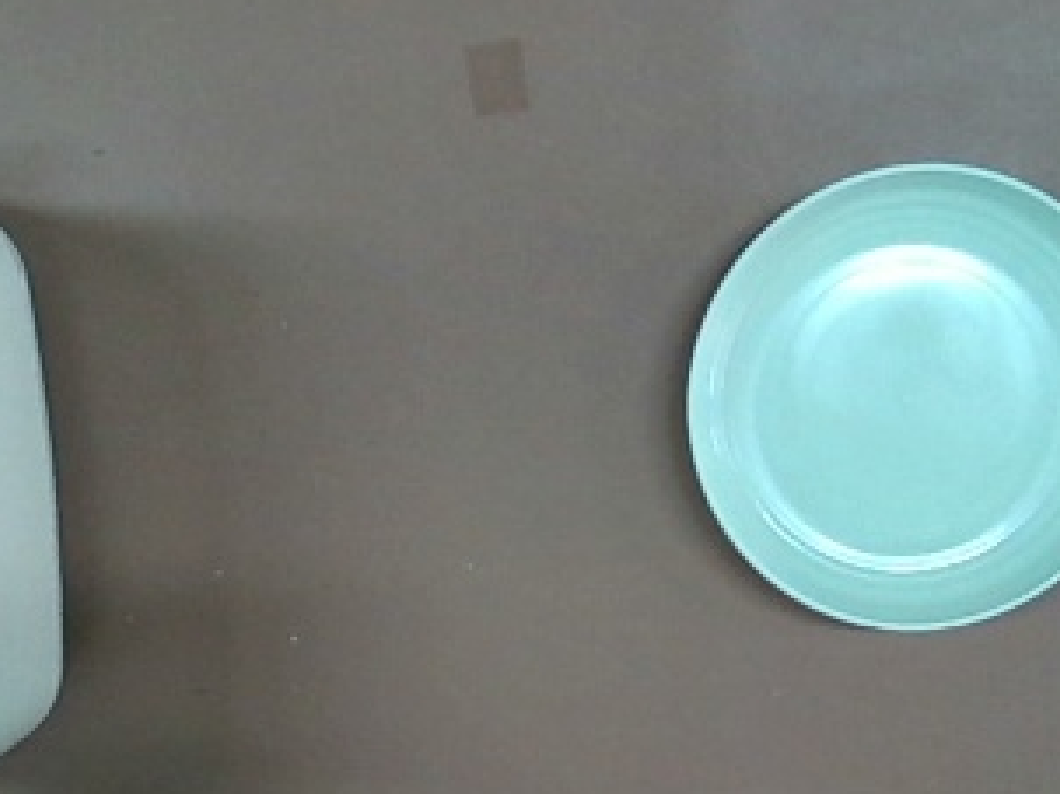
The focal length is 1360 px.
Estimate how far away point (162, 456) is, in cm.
61.5
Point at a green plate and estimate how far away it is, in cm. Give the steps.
Position in the image: (925, 355)
Edges: (921, 166), (921, 627)
Apparent size = 627 - 166 = 461 px
Real size ≈ 20.0 cm
Distance = focal length × real size / apparent size = 1360 × 20.0 / 461 = 59.0 cm
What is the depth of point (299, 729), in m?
0.635
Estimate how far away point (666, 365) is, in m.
0.603
